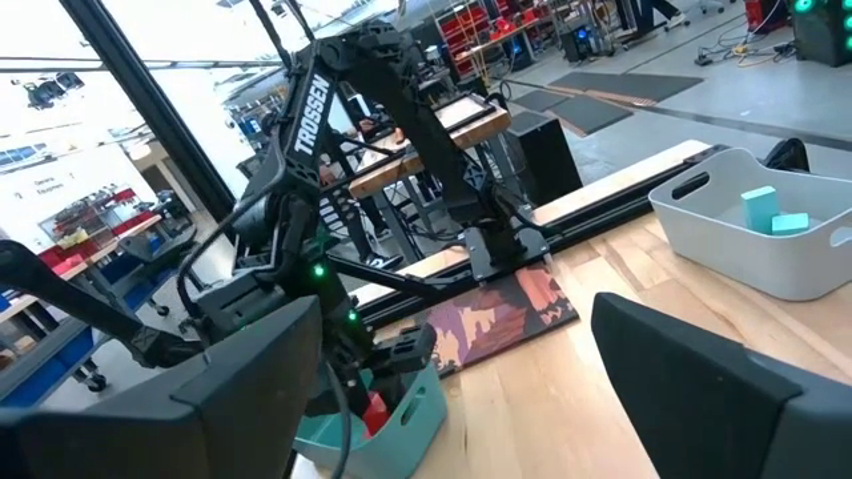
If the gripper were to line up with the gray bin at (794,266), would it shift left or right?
right
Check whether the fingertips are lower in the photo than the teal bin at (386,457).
No.
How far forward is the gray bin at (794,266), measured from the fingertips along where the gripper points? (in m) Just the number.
0.253
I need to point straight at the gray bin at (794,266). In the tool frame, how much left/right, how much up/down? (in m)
right: 0.321 / down: 0.105
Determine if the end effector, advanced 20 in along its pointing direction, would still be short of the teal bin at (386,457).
No.
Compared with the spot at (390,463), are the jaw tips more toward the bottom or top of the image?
Top.
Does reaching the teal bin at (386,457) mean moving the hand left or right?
left
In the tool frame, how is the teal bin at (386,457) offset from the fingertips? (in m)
left: 0.048 / down: 0.298 / forward: 0.224
